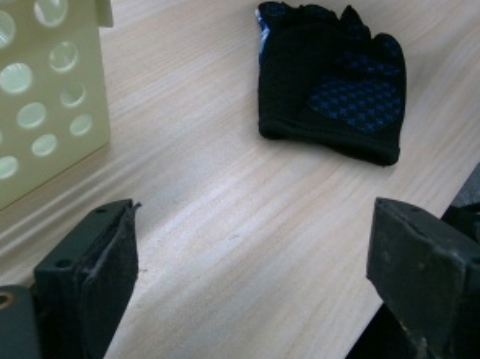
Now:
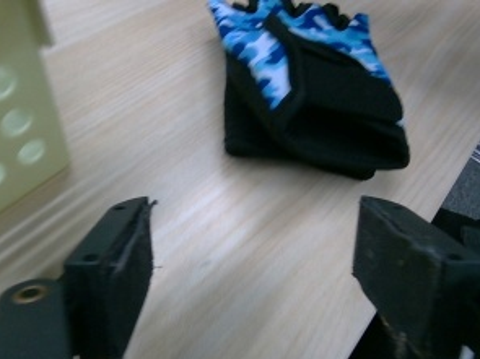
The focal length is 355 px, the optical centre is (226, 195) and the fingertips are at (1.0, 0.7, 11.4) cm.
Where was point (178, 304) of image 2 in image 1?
[191, 284]
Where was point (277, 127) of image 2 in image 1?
[305, 115]
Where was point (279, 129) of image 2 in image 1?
[307, 116]
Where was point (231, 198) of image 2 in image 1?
[259, 178]
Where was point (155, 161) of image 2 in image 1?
[189, 141]
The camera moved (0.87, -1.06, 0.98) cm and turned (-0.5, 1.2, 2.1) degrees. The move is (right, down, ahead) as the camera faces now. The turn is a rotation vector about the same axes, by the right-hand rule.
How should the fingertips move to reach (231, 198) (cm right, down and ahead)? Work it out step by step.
In image 1: (259, 178)
Lens distortion: small
Corrected for the turn = (259, 178) rotated by (0.5, -1.2, -2.1) degrees = (251, 174)
Disparity in y = 174 - 198 = -24 px
Pixels from centre = 174 - 195 = -21 px
Depth = (focal length · move down - pixels from centre · move ahead) / disparity = (355 · (-1.06) - (-21) · 0.98) / (-24) = (-376.3 - (-20.58)) / (-24) = -355.72 / (-24) = 14.8 cm
Right of the camera = (x - centre x) · depth / focal length = (231 - 226) · 14.8 / 355 = 0.2 cm
Down from the camera = (y - centre y) · depth / focal length = (198 - 195) · 14.8 / 355 = 0.1 cm
From the fingertips = (right, down, depth) - fingertips = (0.2, 0.1, 14.8) - (1.0, 0.7, 11.4) = (-0.8, -0.6, 3.4) cm
Would closing now pinch that exact spot? no
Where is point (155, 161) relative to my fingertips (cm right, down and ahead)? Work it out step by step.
In image 1: (189, 141)
Lens distortion: small
Corrected for the turn = (189, 141) rotated by (0.5, -1.2, -2.1) degrees = (179, 139)
Disparity in x = 179 - 155 = 24 px
Pixels from centre = 179 - 226 = -47 px
Depth = (focal length · move right - pixels from centre · move ahead) / disparity = (355 · 0.87 - (-47) · 0.98) / 24 = (308.85 - (-46.06)) / 24 = 354.91 / 24 = 14.8 cm
Right of the camera = (x - centre x) · depth / focal length = (155 - 226) · 14.8 / 355 = -3.0 cm
Down from the camera = (y - centre y) · depth / focal length = (161 - 195) · 14.8 / 355 = -1.4 cm
From the fingertips = (right, down, depth) - fingertips = (-3.0, -1.4, 14.8) - (1.0, 0.7, 11.4) = (-4.0, -2.1, 3.4) cm
Would closing now pinch that exact spot? no
